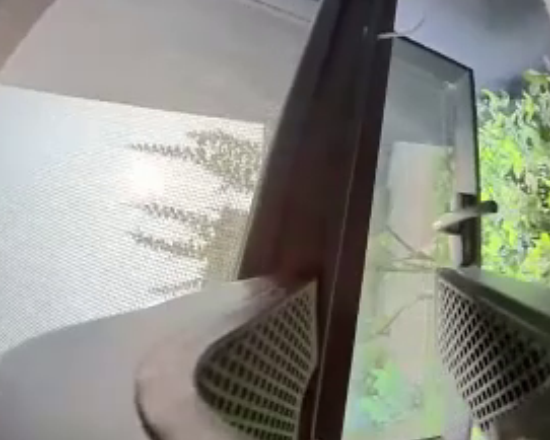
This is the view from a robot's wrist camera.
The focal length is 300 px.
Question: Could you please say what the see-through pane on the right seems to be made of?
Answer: It seems to be made of glass.

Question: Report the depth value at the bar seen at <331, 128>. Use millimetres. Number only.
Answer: 125

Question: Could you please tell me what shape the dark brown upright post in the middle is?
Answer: It is a long, straight, narrow shape that leans slightly to one side.

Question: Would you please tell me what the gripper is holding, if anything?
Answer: The gripper does not appear to be holding anything, as its fingers are spread apart.

